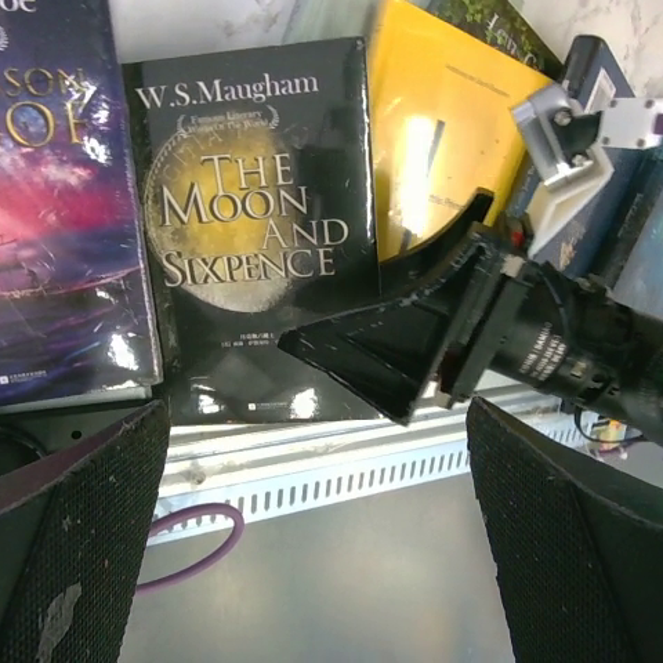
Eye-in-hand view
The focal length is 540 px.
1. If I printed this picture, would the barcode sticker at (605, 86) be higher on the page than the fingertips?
Yes.
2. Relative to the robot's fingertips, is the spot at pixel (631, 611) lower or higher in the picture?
In the picture, the spot at pixel (631, 611) appears lower than the robot's fingertips.
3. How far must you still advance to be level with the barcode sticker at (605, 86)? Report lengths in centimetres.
Close to 29.7 centimetres.
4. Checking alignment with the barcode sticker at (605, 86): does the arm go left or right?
Confirmed: right.
